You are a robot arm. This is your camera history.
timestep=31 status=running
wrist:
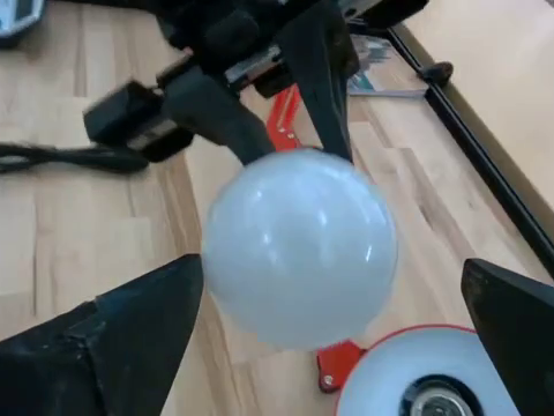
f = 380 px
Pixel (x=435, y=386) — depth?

about 0.256 m

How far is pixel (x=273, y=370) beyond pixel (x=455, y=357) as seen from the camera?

about 0.057 m

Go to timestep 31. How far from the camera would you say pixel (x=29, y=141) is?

about 0.376 m

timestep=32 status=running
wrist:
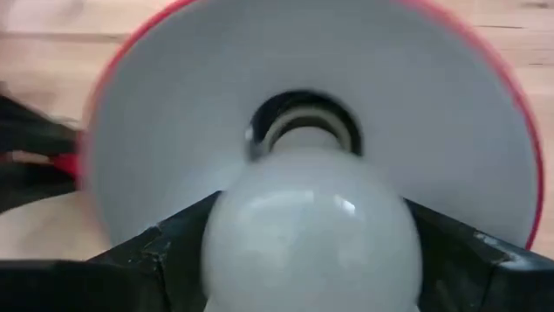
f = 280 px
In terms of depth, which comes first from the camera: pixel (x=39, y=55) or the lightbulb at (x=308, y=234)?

the lightbulb at (x=308, y=234)

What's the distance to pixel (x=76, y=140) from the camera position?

about 0.205 m

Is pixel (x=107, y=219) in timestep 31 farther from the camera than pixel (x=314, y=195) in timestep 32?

yes

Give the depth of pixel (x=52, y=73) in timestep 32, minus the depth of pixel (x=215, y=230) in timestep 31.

0.150 m

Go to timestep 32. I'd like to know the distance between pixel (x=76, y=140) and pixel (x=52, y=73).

about 0.119 m

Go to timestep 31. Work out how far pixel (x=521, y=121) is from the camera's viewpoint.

about 0.655 m

